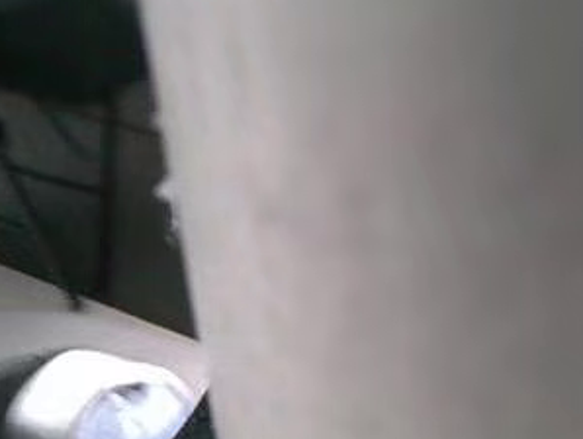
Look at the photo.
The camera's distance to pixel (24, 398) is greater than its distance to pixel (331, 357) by 257 millimeters.
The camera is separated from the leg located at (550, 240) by 45 millimeters.
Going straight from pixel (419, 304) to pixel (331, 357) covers 8 millimeters.
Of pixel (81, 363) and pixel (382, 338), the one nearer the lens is pixel (382, 338).
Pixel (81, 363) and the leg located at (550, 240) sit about 307 millimeters from each other.
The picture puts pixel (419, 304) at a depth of 50 millimeters.
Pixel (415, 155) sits 46 millimeters from the camera.
